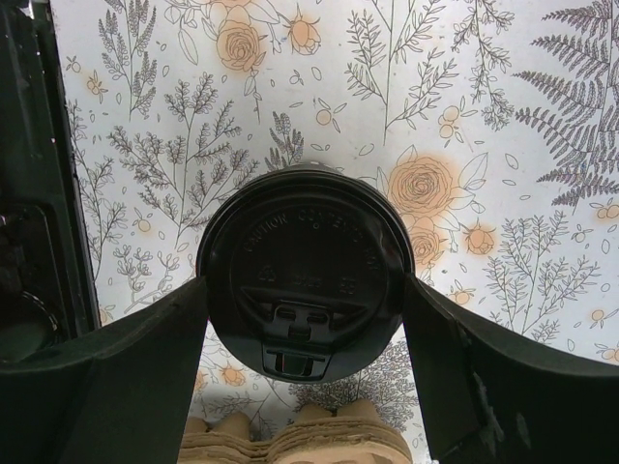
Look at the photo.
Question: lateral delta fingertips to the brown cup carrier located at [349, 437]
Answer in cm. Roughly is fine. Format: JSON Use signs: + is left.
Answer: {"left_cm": -3}

